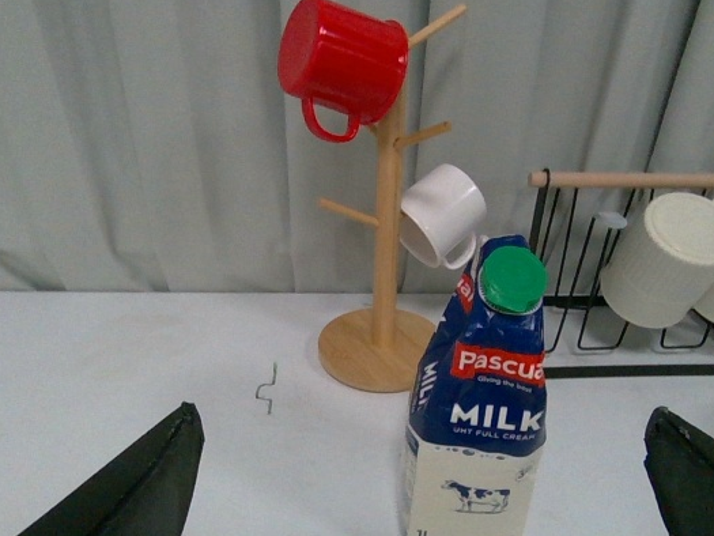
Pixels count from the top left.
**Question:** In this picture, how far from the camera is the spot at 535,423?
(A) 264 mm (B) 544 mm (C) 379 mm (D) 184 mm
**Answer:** A

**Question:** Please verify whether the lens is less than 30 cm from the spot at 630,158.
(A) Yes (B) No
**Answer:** B

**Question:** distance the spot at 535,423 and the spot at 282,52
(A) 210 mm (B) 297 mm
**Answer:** B

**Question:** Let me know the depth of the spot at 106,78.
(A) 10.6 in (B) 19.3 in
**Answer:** B

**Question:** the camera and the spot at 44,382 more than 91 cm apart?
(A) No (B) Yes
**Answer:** A

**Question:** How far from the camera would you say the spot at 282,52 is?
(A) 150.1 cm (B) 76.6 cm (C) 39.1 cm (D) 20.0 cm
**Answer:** C

